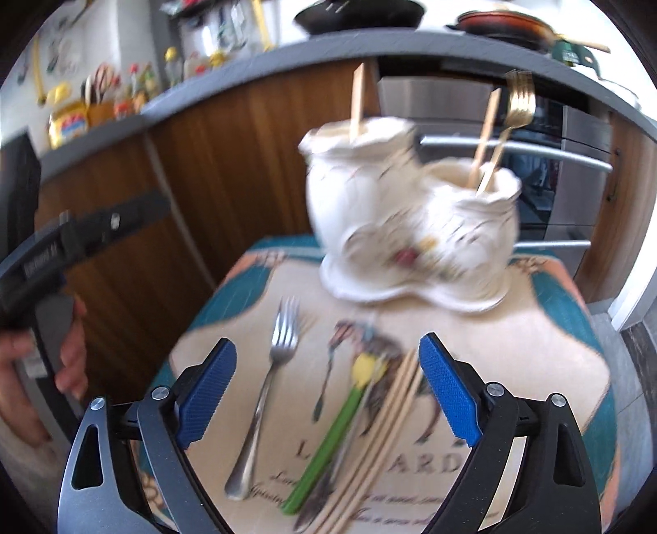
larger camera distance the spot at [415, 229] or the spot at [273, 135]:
spot at [273, 135]
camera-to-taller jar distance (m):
0.162
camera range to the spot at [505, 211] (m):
0.138
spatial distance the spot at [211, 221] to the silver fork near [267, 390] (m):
0.450
